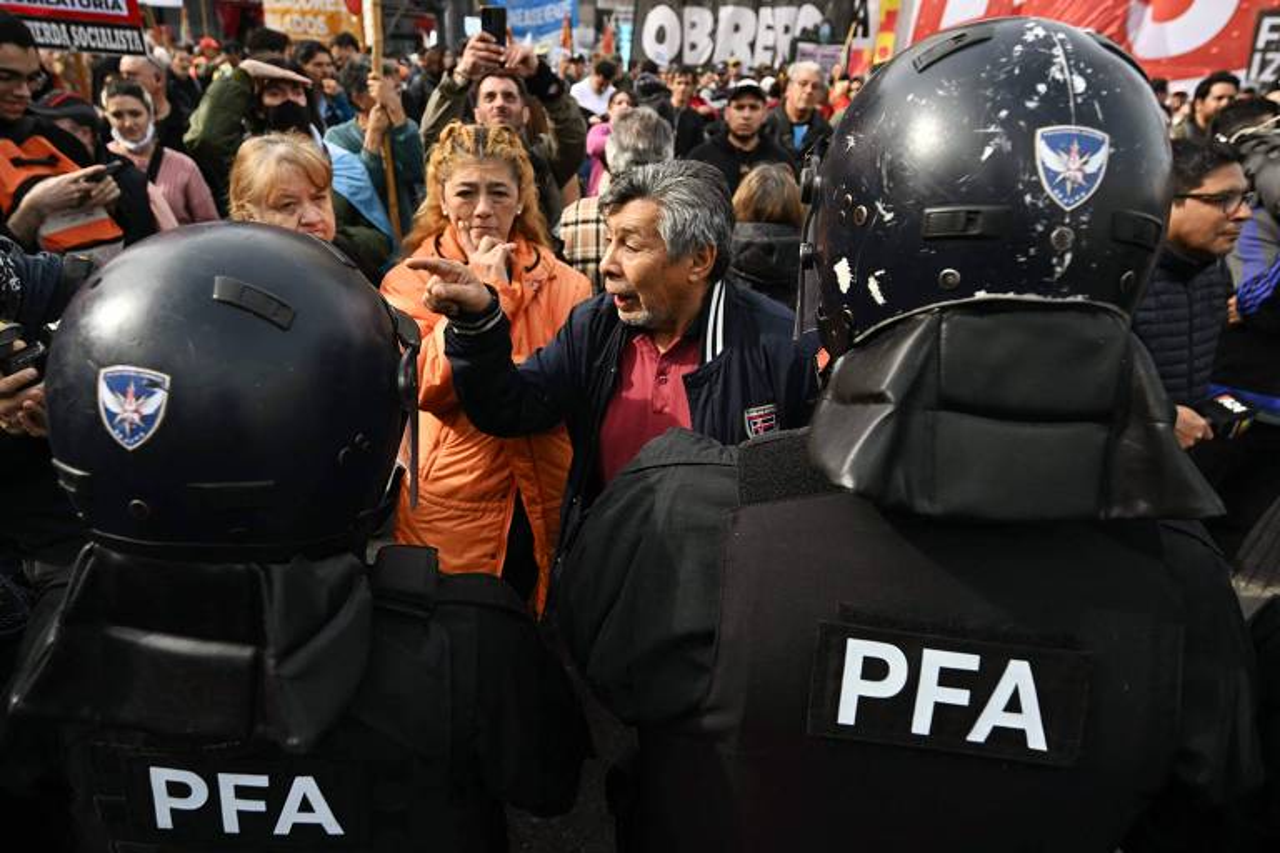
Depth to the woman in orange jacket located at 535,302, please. 2030 millimetres.
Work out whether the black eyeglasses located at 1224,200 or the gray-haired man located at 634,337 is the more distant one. It's the black eyeglasses.
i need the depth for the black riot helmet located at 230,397 The camera is 1135 millimetres from the black riot helmet located at 230,397.
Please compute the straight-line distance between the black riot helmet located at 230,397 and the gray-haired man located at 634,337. ~799 millimetres
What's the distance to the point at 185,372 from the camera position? I'd say 1127 millimetres.
